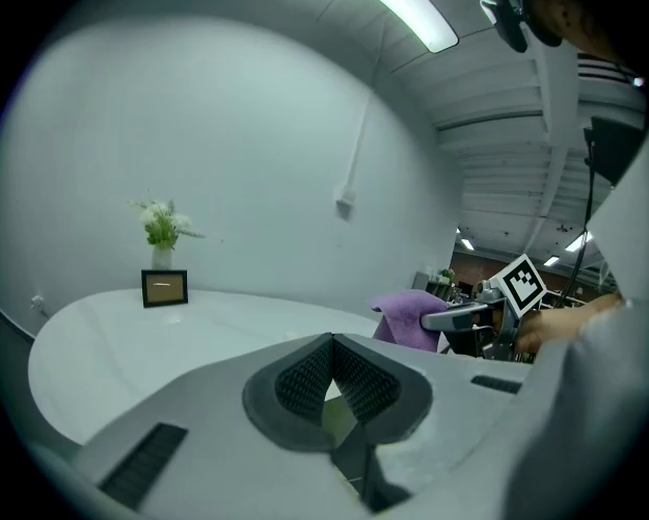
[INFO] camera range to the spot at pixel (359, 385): 75 millimetres
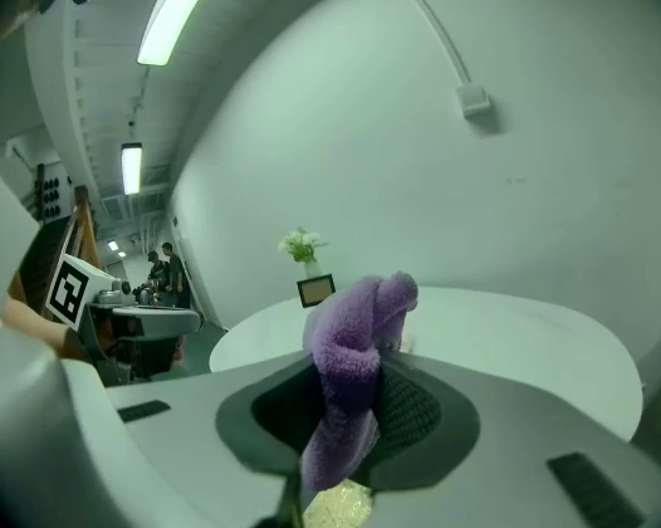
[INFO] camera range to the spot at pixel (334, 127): 673 millimetres
